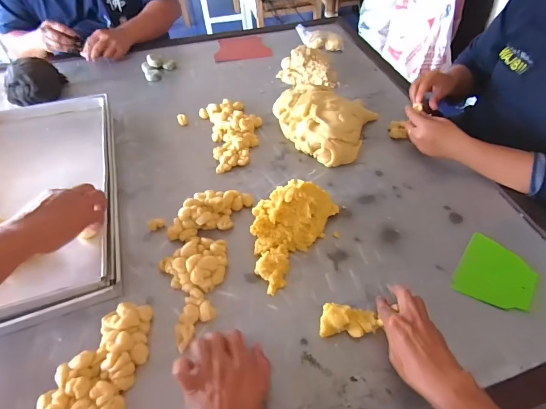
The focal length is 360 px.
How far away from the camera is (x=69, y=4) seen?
115.0cm

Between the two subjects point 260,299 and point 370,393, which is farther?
point 260,299

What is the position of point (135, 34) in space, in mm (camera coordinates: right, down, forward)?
(-434, -551, 1145)

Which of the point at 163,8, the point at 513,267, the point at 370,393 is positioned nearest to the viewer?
the point at 370,393

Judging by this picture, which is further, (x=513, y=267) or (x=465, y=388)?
(x=513, y=267)

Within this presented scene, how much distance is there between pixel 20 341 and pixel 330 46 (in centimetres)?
100.6

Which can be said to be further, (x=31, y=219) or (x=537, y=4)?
(x=537, y=4)

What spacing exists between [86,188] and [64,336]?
0.706 ft

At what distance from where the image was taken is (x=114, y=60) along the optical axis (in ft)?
3.520

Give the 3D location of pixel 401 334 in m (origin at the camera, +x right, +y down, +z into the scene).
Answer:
(0.156, 0.152, 0.434)

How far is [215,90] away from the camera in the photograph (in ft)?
3.199

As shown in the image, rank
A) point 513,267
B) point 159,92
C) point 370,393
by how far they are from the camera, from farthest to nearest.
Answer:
point 159,92 > point 513,267 > point 370,393

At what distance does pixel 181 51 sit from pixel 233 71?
0.689ft

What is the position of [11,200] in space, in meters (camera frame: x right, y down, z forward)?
(-0.465, -0.014, 0.692)

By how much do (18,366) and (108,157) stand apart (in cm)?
37.0

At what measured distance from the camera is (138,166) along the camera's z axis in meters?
0.779

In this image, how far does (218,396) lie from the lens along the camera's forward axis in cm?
44.7

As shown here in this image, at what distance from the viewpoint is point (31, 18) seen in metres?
1.157

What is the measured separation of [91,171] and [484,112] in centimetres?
91.7

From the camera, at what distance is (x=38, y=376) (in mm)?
532

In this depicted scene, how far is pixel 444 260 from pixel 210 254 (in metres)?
0.385

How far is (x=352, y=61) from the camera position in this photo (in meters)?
1.042

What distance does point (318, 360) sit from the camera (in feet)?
1.658
